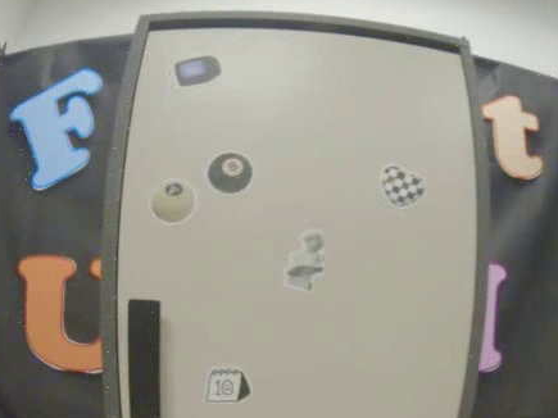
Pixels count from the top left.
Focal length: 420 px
What's the depth to the closed shoe cabinet door at (x=303, y=304)? Answer in a sentence.
As far as I can tell, the closed shoe cabinet door at (x=303, y=304) is 389 millimetres from the camera.
What's the depth to point (x=248, y=73)? Answer in a sentence.
As far as I can tell, point (x=248, y=73) is 443 millimetres from the camera.
What's the depth to point (x=208, y=248)? Answer in a sentence.
As far as I can tell, point (x=208, y=248) is 397 millimetres from the camera.
What's the depth to point (x=190, y=266)? Answer in a sentence.
As far as I can tell, point (x=190, y=266) is 392 millimetres from the camera.
